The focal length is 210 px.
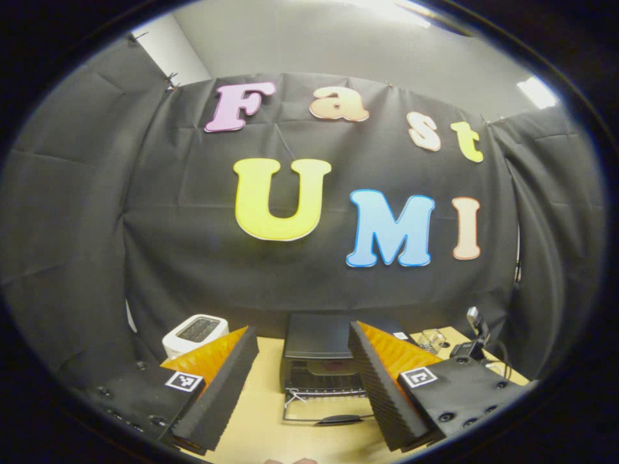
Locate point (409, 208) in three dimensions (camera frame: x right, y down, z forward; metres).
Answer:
(0.400, -0.107, 0.754)

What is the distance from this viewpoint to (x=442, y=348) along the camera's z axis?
1.895ft

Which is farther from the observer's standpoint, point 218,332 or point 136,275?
point 136,275

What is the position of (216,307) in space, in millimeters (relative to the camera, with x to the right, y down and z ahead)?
(-367, 341, 710)

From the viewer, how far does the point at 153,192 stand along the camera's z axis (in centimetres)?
66.6

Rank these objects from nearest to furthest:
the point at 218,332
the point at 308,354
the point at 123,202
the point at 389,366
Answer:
the point at 389,366 → the point at 308,354 → the point at 218,332 → the point at 123,202

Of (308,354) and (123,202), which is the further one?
(123,202)

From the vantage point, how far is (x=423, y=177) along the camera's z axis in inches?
30.35

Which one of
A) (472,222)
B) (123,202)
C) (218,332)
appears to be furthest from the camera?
(472,222)

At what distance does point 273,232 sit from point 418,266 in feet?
1.964

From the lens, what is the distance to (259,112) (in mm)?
744

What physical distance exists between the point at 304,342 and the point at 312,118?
0.911 metres

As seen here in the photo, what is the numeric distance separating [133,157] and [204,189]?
439mm

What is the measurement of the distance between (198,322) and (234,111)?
978 millimetres

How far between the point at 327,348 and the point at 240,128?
0.940 meters

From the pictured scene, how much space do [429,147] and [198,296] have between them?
4.152 feet

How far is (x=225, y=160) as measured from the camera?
28.50 inches

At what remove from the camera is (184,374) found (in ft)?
0.204

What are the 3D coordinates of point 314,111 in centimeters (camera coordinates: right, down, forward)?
(3.0, -59.6, 76.0)

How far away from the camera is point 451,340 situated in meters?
0.619

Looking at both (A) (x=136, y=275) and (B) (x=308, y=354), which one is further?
(A) (x=136, y=275)

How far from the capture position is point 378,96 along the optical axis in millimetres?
758

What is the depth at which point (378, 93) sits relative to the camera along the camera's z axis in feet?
2.498
